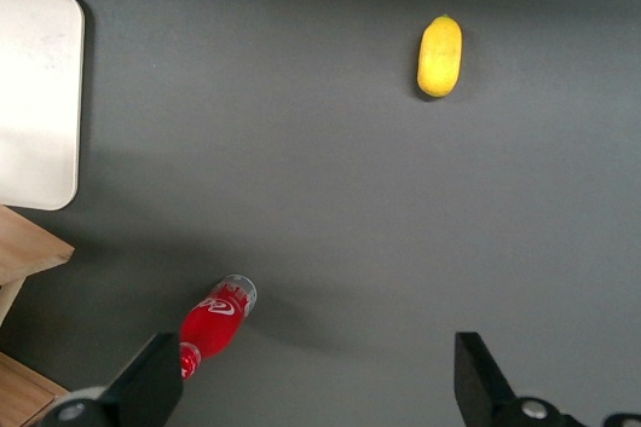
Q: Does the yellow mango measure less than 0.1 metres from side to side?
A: Yes.
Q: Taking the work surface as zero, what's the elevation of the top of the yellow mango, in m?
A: Around 0.048 metres.
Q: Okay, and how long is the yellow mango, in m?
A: Around 0.091 metres.
